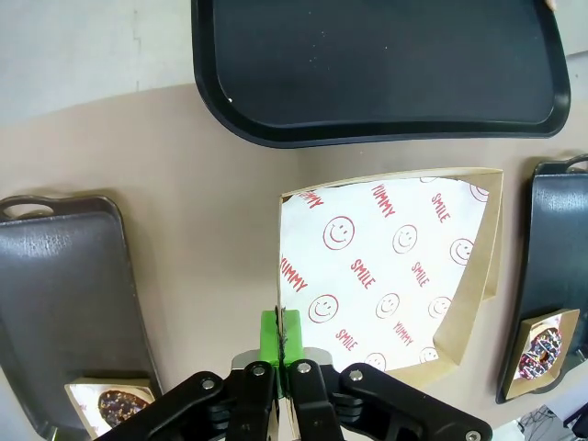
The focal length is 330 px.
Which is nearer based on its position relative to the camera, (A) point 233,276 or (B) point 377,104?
(B) point 377,104

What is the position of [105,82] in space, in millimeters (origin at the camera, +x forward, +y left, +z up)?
(303, 200, 159)

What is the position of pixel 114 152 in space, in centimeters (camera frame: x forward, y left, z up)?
(31.9, 18.6, 8.1)

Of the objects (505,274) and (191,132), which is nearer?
(191,132)

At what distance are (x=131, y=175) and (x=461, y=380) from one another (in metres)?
0.529

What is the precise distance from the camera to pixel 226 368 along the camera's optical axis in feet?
1.244

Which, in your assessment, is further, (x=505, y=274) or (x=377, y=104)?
(x=505, y=274)

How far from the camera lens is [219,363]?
0.377m

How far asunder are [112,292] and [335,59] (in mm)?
350

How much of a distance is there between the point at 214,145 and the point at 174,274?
14.6 cm

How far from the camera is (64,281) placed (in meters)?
0.339

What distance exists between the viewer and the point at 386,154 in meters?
0.348

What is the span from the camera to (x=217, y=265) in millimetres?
353

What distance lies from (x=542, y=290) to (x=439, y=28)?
41.0 cm

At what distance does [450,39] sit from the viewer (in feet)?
0.962

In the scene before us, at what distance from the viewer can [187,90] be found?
0.315m

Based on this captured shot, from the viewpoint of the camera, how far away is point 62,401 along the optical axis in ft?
1.210

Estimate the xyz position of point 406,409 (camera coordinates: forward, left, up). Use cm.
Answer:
(8.0, -3.3, -5.1)

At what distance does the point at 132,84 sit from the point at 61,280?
246 millimetres

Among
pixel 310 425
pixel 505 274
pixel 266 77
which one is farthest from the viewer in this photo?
pixel 505 274

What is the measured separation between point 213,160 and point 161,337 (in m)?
0.216

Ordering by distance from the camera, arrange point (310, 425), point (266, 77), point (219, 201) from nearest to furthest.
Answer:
point (310, 425) → point (266, 77) → point (219, 201)

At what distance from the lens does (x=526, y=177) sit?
1.200 ft
